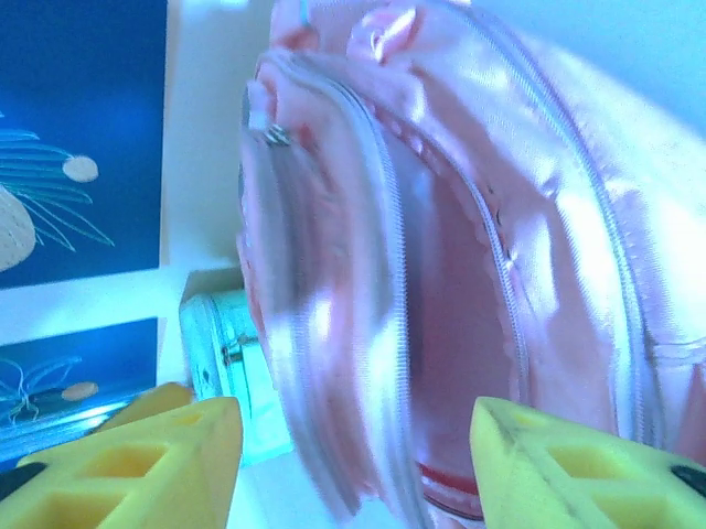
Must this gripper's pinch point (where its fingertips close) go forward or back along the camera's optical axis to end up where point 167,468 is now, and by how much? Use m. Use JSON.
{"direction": "back", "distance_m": 0.030}

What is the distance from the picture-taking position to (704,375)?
0.474 ft

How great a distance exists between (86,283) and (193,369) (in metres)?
0.213

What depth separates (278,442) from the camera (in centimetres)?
60.4

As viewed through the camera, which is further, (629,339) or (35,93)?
(35,93)

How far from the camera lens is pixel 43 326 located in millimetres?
649

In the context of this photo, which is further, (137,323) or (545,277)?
(137,323)

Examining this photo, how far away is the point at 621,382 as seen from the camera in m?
0.151

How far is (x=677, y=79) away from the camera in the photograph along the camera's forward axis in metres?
0.190

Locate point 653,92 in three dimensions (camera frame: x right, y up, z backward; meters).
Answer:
(0.140, 0.079, -0.198)

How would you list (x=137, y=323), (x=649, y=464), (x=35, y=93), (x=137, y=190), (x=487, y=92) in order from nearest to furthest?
1. (x=649, y=464)
2. (x=487, y=92)
3. (x=35, y=93)
4. (x=137, y=190)
5. (x=137, y=323)

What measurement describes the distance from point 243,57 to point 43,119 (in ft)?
0.714

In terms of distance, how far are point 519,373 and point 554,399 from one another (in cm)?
1.6

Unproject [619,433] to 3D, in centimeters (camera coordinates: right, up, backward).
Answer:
(9.6, -6.1, -15.2)

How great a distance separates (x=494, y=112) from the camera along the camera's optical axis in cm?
17.1

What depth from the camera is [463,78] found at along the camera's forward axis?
18.0 cm

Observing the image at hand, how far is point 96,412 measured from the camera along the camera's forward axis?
867 mm

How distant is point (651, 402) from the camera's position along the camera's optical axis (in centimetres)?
15.0

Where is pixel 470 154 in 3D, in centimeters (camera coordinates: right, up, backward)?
(5.1, 4.5, -18.1)

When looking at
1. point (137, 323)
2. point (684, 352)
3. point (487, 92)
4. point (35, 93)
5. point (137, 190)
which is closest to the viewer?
point (684, 352)

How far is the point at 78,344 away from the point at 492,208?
756mm

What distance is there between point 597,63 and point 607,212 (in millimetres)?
110

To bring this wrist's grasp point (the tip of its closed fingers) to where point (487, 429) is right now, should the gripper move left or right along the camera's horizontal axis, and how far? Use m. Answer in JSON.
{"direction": "right", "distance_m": 0.025}

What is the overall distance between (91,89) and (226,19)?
15.8cm

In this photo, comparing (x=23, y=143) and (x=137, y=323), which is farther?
(x=137, y=323)

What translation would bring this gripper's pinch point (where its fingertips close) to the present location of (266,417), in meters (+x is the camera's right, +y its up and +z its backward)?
(-0.117, -0.180, -0.504)

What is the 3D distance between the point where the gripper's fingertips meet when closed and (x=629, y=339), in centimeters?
11.1
